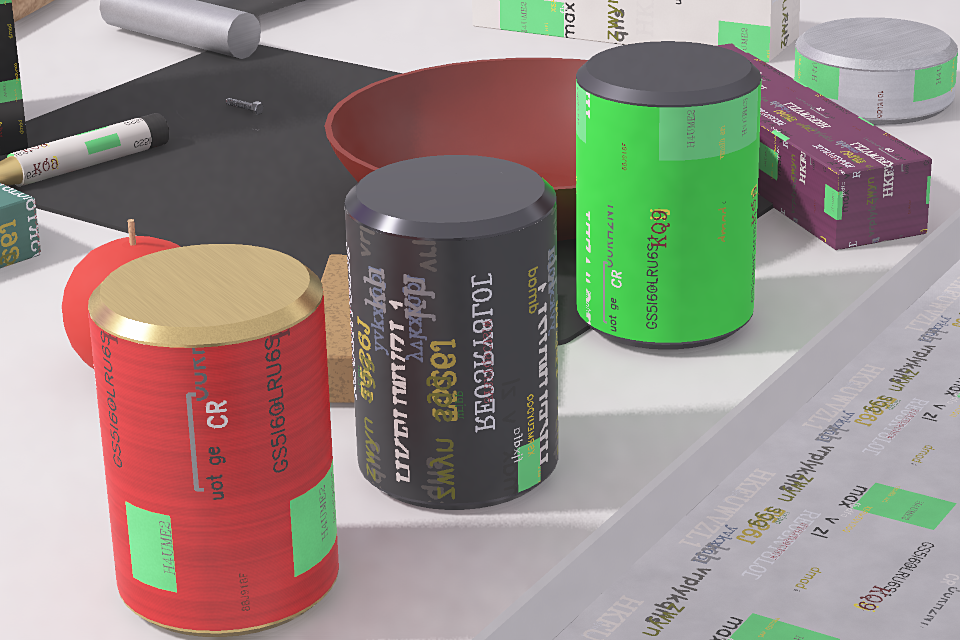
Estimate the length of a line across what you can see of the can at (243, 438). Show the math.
Real size ≈ 7.2 cm
Edges: (102, 447), (330, 433)
Size in pixels = sqrt((330 - 102)^2 + (447 - 433)^2) = 228 px
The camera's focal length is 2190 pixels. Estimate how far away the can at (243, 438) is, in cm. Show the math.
Depth = focal length * real size / size in pixels = 2190 * 7.2 / 228 = 69.2 cm
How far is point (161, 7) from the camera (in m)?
1.28
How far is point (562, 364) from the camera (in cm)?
88.6
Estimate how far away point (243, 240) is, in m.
1.01
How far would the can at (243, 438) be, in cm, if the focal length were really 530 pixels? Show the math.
Depth = focal length * real size / size in pixels = 530 * 7.2 / 228 = 16.7 cm
